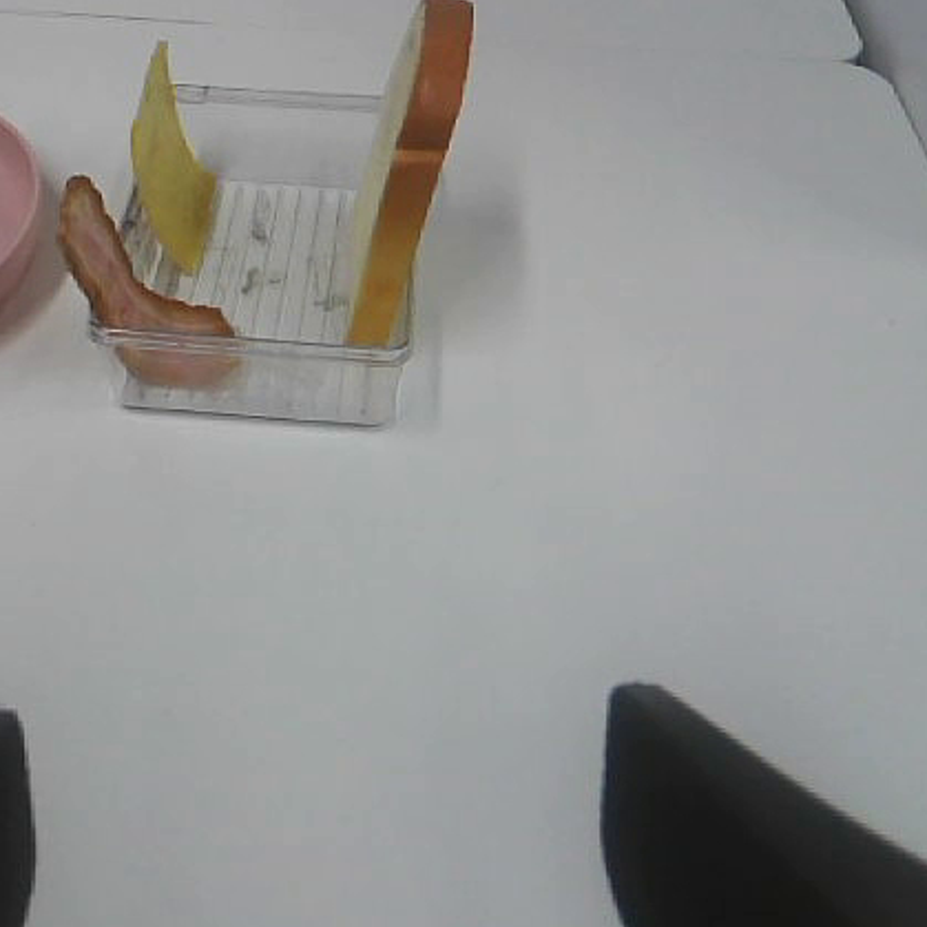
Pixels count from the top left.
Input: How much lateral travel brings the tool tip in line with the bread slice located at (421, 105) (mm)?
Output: right 51 mm
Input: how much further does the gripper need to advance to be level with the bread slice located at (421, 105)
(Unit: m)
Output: ~0.332 m
